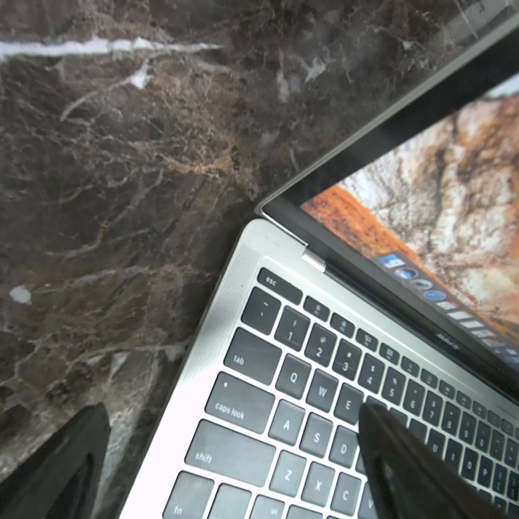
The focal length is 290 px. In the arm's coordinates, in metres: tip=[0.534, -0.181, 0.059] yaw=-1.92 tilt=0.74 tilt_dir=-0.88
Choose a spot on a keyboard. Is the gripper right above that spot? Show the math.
Keyboard: at (304, 364)
Where the gripper would land: (204, 392)
Gap right in the picture ≈ 0.051 m
Gap up in the picture ≈ 0.006 m
Picture right, in the arm's axes = (cos(yaw), sin(yaw)) = (cos(-1.92), sin(-1.92)) = (-0.342, -0.940)
Picture up, in the arm's axes = (-sin(yaw), cos(yaw)) = (0.940, -0.342)
Move = gap right × picture right + gap up × picture up = 0.051 × (-0.342, -0.940) + 0.006 × (0.940, -0.342) = (-0.012, -0.050) m
New position = tip + move = (0.534, -0.181) + (-0.012, -0.050) = (0.522, -0.231) m
Distance to move = √((-0.012)² + (-0.050)²) = 0.051 m
Lined up (within 0.02 m)? 0.051 ≥ 0.02, so no
